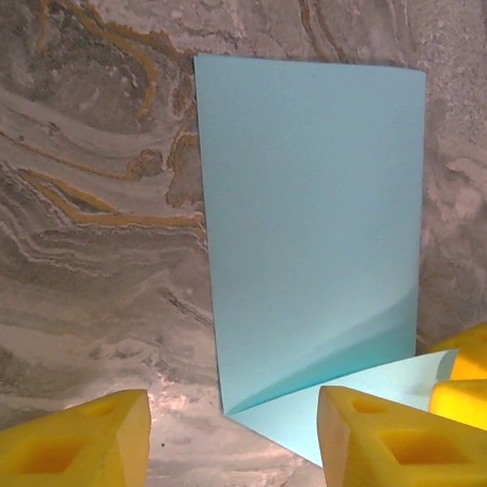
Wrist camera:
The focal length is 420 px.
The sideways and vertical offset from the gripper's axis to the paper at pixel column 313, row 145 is 0.03 m to the right and 0.05 m up.
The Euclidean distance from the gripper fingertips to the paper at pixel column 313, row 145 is 0.08 m.
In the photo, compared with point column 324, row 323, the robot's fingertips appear lower.
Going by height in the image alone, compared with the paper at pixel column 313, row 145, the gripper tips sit lower.
